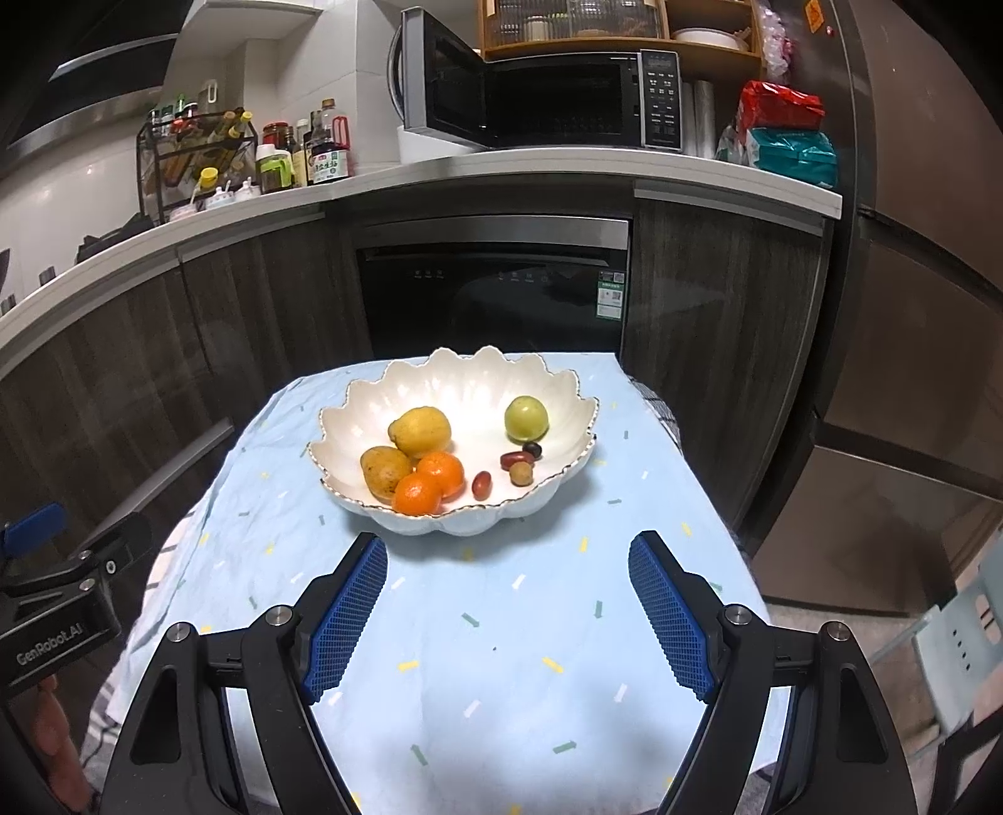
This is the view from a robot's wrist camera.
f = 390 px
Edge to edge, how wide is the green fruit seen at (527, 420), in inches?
Roughly 1.8 in.
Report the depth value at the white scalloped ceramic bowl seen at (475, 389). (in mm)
The camera is 477 mm from the white scalloped ceramic bowl seen at (475, 389).
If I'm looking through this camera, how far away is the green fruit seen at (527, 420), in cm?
I'd estimate 40.3 cm.
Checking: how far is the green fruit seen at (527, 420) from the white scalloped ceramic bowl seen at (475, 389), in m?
Estimated: 0.104 m.
